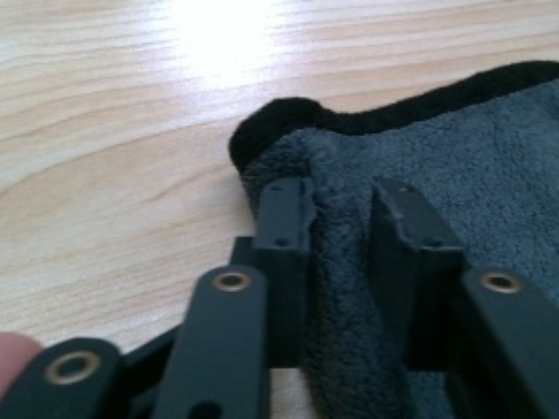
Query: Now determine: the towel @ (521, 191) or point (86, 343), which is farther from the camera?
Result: towel @ (521, 191)
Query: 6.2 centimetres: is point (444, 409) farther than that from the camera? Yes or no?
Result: Yes.
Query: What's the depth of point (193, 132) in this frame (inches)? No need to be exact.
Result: 5
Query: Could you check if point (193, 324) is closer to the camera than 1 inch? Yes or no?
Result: No.
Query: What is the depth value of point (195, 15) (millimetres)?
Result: 165
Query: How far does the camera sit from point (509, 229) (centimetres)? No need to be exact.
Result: 10
